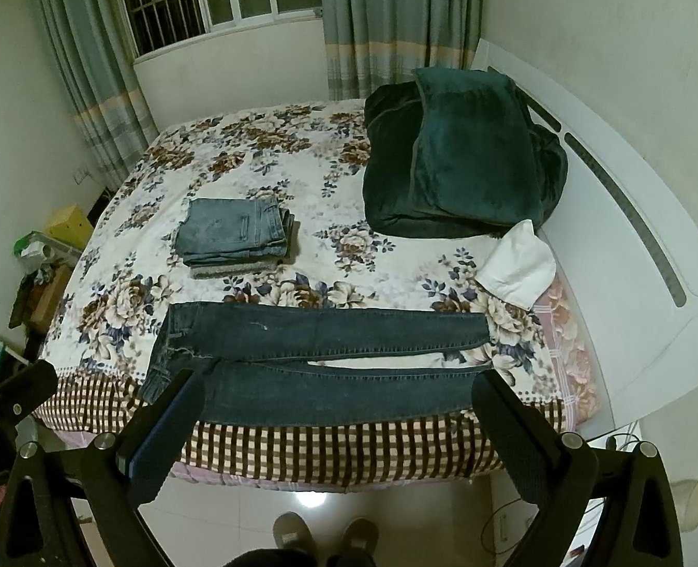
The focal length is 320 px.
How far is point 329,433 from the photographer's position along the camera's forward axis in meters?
0.652

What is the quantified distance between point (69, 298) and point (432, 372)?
132.1cm

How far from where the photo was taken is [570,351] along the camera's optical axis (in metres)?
0.757

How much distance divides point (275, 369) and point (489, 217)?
0.722 meters

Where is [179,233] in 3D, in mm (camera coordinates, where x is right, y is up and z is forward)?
(-485, 144, 817)

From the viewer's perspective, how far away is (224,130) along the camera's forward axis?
4.831 feet

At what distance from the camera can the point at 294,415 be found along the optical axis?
2.203 ft

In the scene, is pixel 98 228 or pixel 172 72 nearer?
pixel 98 228

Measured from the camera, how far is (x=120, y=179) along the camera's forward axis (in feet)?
6.515

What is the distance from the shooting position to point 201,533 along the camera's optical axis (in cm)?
83.0

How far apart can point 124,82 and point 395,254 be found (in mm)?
2095

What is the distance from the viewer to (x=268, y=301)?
2.848ft

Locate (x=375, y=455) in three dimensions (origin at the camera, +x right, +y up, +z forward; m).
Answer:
(0.060, -0.376, 0.624)

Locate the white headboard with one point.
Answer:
(651,250)

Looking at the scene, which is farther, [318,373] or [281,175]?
[281,175]

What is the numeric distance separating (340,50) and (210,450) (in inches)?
75.50

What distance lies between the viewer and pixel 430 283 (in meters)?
0.892

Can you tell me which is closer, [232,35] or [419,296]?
[419,296]
